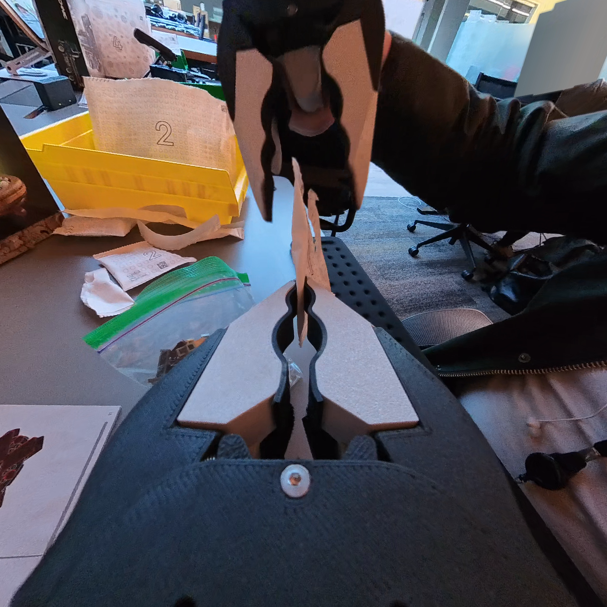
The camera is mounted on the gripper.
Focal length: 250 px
Of the yellow bin at 137,183 and the thin torn strip at 307,249, the one nearer the lens is the thin torn strip.
The z-distance from the camera to the surface at 542,269 is 55 inches.
The segment joining the perforated black armrest at 358,285 and the grey table at 39,345 has a length of 15 inches.
Relative to the grey table at 39,345, the perforated black armrest at 358,285 is further back by 5 inches.
The estimated depth of the surface at 90,495 from the camera is 2 inches.
As far as I can tell, the surface at 82,292 is 12 inches from the camera.
Relative to the camera, the surface at 603,532 sits at a depth of 9 inches.
From the lens, the surface at 8,184 is about 12 inches away.
